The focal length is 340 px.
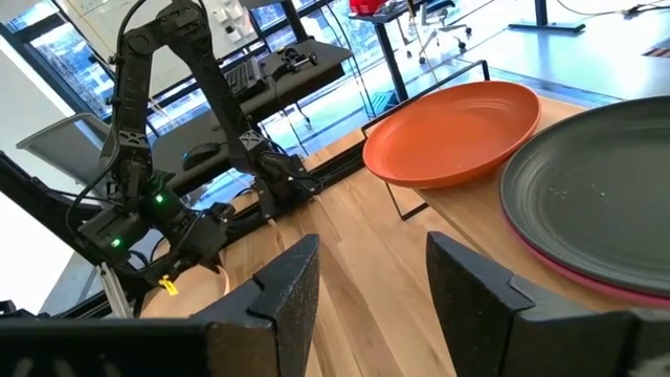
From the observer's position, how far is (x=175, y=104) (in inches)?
125.29

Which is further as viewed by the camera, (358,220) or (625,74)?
(625,74)

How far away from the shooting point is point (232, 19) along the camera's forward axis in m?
3.057

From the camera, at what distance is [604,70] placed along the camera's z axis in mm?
2122

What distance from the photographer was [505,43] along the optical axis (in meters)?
3.067

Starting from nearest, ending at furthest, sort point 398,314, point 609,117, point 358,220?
point 609,117 → point 398,314 → point 358,220

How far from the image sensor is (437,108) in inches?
17.90

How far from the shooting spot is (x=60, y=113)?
3.121m

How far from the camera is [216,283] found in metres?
0.643

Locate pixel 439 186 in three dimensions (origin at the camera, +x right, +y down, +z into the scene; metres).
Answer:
(0.095, -0.002, 0.333)

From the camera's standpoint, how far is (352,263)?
540 mm

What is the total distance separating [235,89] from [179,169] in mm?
299

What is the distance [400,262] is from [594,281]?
307mm

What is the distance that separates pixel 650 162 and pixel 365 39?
3401 millimetres

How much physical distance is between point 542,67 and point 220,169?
2479 mm

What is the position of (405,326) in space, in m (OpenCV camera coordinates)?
(0.079, 0.170, 0.420)
